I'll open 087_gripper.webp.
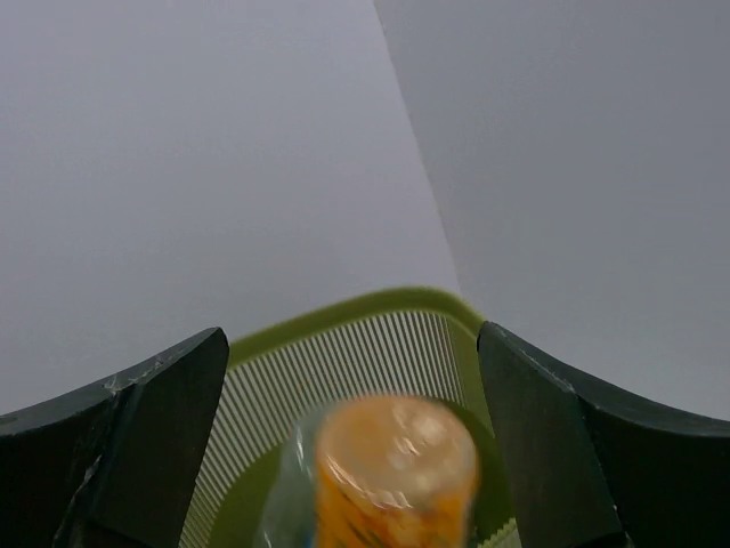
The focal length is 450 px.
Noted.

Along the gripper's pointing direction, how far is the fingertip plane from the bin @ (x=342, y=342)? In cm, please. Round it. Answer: 12
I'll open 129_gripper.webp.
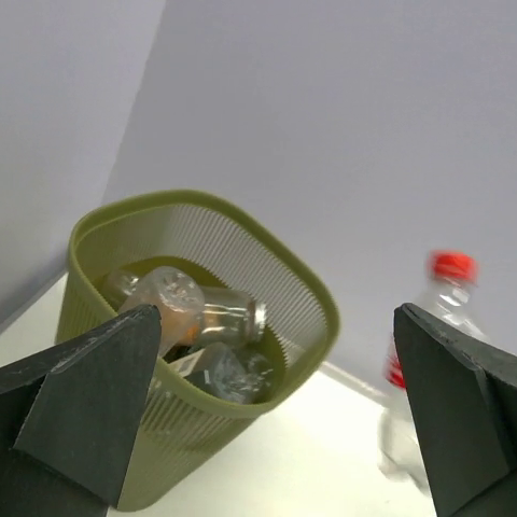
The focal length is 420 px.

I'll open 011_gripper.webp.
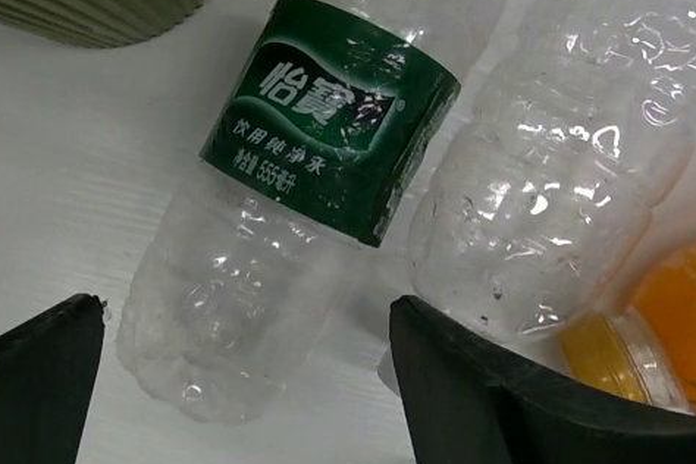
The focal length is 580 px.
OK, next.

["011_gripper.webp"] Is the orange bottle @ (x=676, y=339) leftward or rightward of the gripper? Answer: right
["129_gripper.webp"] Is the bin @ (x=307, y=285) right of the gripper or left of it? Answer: right
